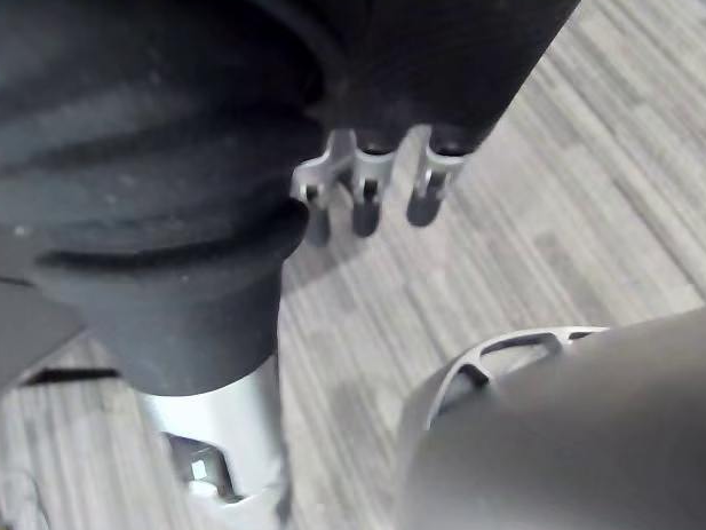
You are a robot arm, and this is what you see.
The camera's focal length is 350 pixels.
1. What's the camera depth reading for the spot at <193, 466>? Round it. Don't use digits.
Seven centimetres.
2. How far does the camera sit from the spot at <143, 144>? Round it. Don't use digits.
Four centimetres.
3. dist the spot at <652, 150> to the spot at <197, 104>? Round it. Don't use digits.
Seventy-three centimetres.
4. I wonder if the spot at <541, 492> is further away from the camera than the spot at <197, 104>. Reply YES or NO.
YES.
